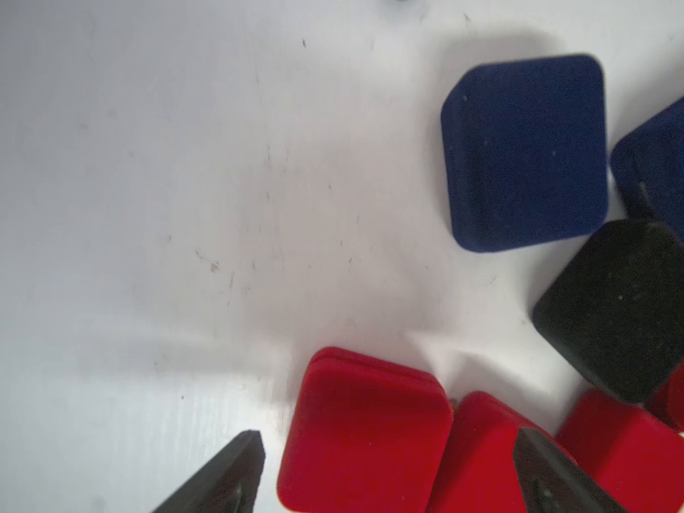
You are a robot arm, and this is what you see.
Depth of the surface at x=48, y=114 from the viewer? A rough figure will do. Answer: 119 millimetres
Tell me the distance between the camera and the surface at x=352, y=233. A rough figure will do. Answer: 121 millimetres
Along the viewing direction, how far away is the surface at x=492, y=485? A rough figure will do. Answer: 107 millimetres
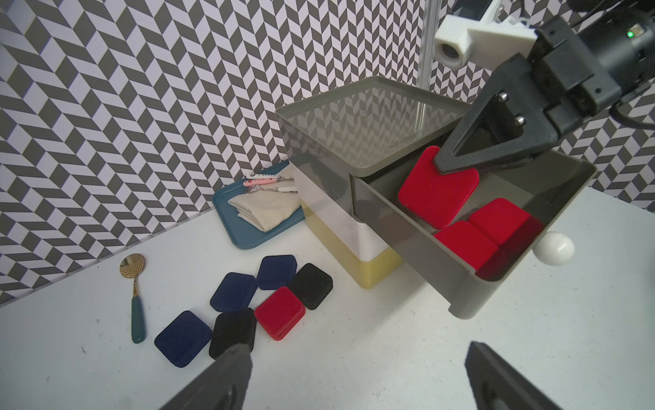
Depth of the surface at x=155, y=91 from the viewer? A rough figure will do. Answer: 390 millimetres
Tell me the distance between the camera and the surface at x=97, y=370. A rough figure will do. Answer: 326 millimetres
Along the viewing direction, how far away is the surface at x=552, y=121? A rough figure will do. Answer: 166 millimetres
